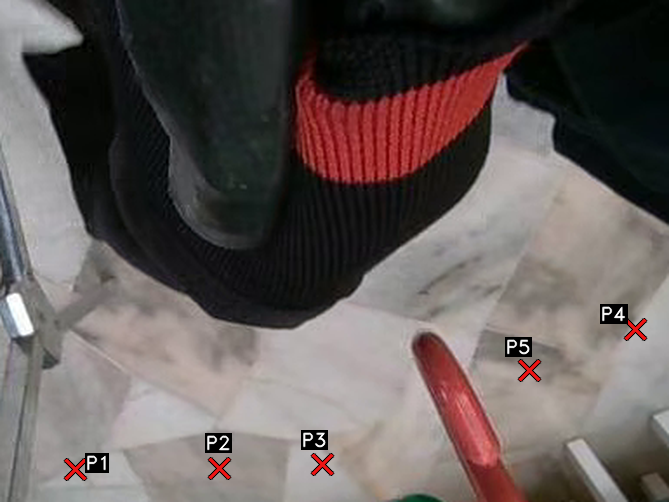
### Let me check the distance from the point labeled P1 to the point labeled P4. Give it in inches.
~38.5 inches

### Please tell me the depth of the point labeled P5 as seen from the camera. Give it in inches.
~48.9 inches

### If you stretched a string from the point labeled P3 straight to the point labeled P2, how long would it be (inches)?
~7.4 inches

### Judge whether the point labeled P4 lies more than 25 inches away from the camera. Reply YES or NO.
YES

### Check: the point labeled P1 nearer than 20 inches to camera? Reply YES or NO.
NO

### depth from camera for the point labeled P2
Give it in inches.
~45.8 inches

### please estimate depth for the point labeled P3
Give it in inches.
~48.6 inches

